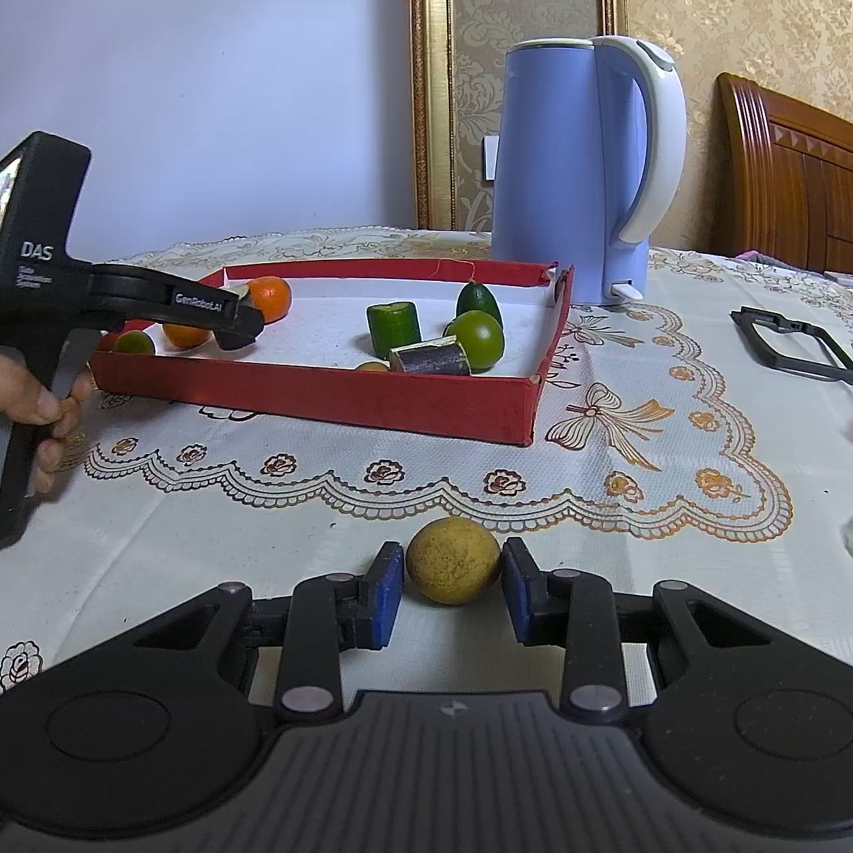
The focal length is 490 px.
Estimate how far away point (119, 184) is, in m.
0.87
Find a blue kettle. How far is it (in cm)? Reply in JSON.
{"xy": [563, 171], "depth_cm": 34.4}
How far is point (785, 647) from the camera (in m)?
0.06
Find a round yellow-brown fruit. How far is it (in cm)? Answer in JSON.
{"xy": [453, 560], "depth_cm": 14.9}
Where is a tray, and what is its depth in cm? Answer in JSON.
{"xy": [327, 401], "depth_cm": 24.2}
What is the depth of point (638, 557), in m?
0.17
